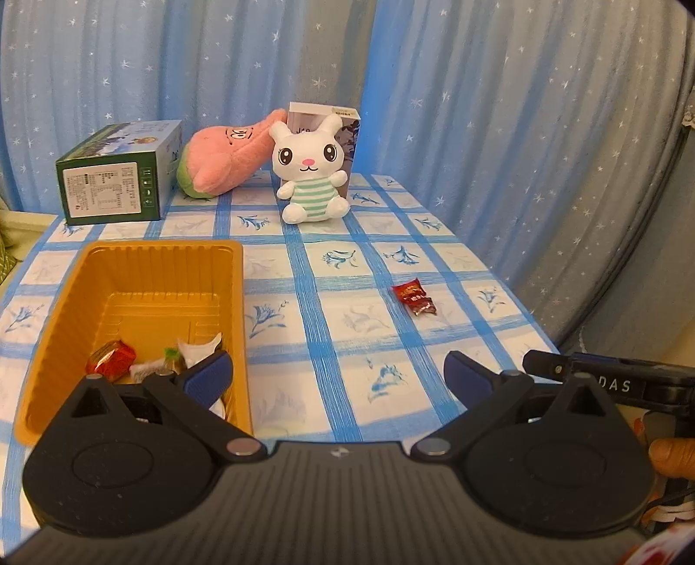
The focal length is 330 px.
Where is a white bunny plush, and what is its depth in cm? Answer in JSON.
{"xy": [307, 159], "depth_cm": 50.6}
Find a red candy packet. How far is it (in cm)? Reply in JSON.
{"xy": [411, 293], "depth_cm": 44.9}
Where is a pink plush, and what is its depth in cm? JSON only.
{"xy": [220, 155], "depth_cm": 52.8}
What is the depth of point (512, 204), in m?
0.920
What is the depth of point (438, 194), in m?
0.879
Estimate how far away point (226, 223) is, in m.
0.528
